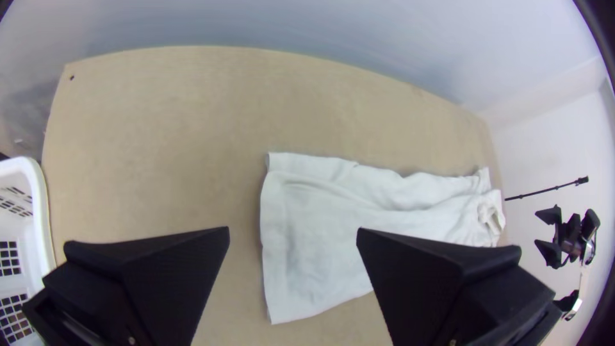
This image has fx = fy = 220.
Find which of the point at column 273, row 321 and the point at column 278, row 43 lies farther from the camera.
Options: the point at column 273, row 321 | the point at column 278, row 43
the point at column 278, row 43
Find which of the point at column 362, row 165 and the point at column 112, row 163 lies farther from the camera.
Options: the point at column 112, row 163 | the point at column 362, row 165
the point at column 362, row 165
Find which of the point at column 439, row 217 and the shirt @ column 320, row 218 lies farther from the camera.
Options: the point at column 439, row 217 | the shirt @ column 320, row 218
the point at column 439, row 217
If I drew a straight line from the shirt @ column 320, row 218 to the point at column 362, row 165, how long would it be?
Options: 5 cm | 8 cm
8 cm
